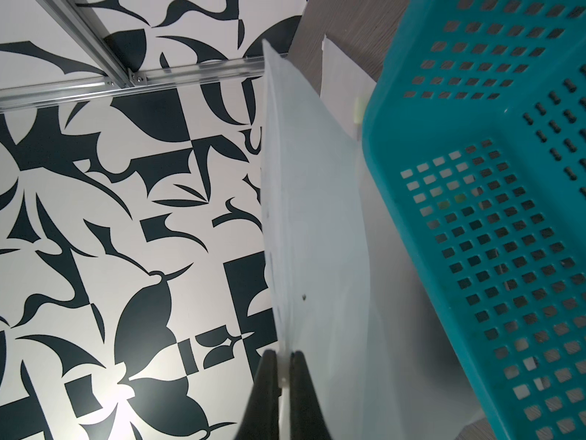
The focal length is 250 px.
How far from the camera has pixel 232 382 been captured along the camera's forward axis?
718 millimetres

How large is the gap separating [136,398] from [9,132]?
0.684 metres

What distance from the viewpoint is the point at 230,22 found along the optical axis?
50.9cm

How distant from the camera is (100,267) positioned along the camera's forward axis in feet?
2.044

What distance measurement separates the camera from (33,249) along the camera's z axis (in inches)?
23.12

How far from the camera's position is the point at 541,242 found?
0.566 ft

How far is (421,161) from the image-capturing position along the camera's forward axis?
0.197 m

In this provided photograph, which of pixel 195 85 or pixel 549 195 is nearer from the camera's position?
pixel 549 195

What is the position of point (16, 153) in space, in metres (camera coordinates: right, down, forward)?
(-0.643, -0.143, 0.571)

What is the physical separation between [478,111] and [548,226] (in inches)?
3.65

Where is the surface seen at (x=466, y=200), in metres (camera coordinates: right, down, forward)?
(0.131, -0.013, 0.186)

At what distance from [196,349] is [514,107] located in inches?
30.99

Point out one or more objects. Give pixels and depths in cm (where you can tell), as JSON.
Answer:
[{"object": "teal perforated basket", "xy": [525, 191], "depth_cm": 18.5}, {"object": "held bag", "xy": [312, 213]}]

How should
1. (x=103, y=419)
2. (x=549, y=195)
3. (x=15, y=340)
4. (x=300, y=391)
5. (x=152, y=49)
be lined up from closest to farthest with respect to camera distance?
(x=300, y=391), (x=549, y=195), (x=152, y=49), (x=15, y=340), (x=103, y=419)

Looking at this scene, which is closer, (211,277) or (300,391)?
(300,391)

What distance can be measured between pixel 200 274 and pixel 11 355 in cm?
45.9

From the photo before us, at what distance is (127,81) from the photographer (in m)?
0.580

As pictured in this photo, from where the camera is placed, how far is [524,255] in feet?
0.562
